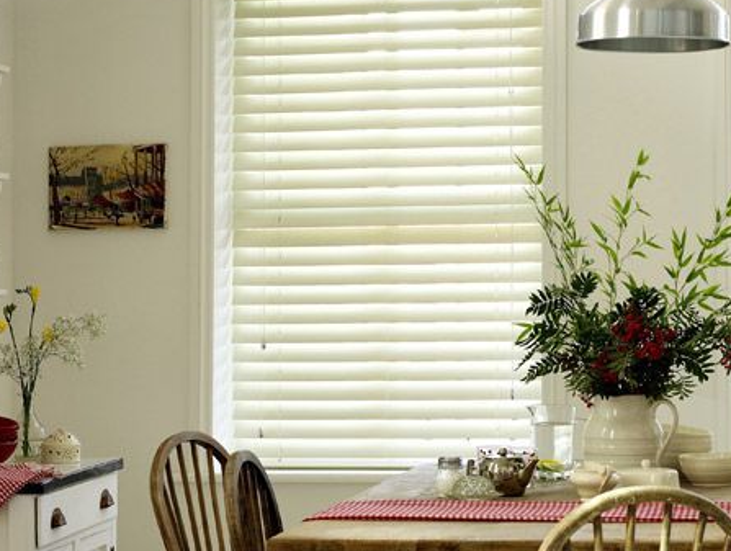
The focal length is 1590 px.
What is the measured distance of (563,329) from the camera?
3.49m

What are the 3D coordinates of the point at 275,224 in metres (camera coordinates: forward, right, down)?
(5.01, -0.28, -0.16)

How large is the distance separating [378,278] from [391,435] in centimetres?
49

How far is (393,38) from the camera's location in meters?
4.98

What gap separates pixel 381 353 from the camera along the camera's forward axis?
4.95m

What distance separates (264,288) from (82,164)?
0.69 m

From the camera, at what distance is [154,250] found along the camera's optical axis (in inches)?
195

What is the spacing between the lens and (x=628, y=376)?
345 cm

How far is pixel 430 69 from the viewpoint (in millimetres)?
4964

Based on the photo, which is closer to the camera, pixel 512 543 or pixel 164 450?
pixel 512 543

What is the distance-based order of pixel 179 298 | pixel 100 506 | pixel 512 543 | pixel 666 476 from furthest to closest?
pixel 179 298 > pixel 100 506 > pixel 666 476 > pixel 512 543

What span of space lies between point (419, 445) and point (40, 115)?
1.58 metres

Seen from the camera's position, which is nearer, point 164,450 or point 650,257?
point 164,450

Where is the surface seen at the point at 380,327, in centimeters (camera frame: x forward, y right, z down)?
(496, 5, 16)

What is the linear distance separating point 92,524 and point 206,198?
47.0 inches

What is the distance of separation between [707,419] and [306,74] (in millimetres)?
1634

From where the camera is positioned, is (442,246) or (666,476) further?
(442,246)

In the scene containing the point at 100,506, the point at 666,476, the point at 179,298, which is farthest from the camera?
the point at 179,298

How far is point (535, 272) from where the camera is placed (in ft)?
16.0

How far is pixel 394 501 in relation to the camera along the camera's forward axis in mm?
3192

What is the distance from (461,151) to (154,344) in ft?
3.71

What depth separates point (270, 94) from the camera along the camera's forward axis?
16.5 feet

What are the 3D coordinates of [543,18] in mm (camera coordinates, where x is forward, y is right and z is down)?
(4780, 536, -771)
